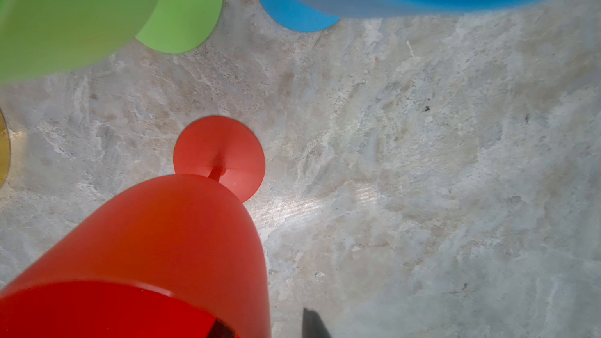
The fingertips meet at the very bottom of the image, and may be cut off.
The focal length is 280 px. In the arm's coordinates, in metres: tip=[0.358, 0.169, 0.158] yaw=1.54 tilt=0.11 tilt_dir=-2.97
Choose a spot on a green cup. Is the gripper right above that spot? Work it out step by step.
Green cup: at (19, 0)
Where the gripper would land: (263, 326)
Error right in the image ~ -0.036 m
Error up in the image ~ 0.088 m
Image right, in the arm's axes = (cos(yaw), sin(yaw)) = (cos(1.54), sin(1.54)) = (0.031, 1.000)
Image up, in the arm's axes = (-sin(yaw), cos(yaw)) = (-1.000, 0.031)
Move = error right * image right + error up * image up = -0.036 * (0.031, 1.000) + 0.088 * (-1.000, 0.031) = (-0.089, -0.033) m
New position = tip + move = (0.358, 0.169) + (-0.089, -0.033) = (0.269, 0.136) m
Distance to move = sqrt((-0.089)**2 + (-0.033)**2) = 0.095 m
Lined up (within 0.02 m)? 0.095 >= 0.02, so no
